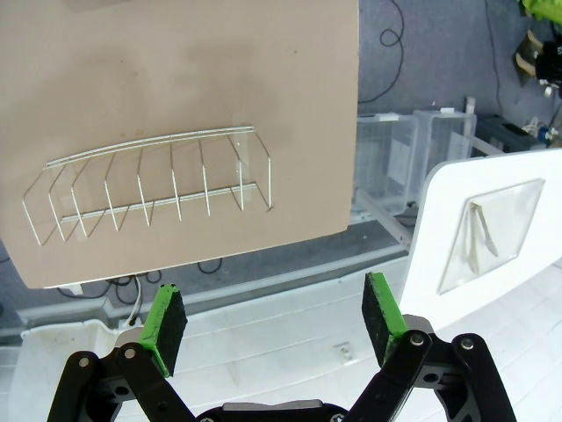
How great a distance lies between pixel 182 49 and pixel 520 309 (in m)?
2.005

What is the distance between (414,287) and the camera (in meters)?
0.735

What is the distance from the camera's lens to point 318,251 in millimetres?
1789

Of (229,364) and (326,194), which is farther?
(229,364)

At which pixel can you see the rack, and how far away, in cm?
[154,189], 42.2 cm

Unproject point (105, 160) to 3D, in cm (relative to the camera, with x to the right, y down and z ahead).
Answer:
(-23.5, -7.6, 38.0)

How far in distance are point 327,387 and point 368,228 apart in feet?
3.069

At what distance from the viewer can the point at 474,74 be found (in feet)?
4.788

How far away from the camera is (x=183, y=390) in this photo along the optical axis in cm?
124.1

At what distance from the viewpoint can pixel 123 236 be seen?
44.2 cm

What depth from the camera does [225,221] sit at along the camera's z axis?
48.2 cm

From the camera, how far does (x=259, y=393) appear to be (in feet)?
4.051

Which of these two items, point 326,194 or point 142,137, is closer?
point 142,137

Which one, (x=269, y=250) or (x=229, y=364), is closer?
(x=229, y=364)

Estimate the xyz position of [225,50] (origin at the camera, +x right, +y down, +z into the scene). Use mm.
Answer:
(-70, -208, 360)

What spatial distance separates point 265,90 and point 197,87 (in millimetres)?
90

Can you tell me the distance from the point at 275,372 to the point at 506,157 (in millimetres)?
1232

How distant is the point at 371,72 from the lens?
1.309 metres
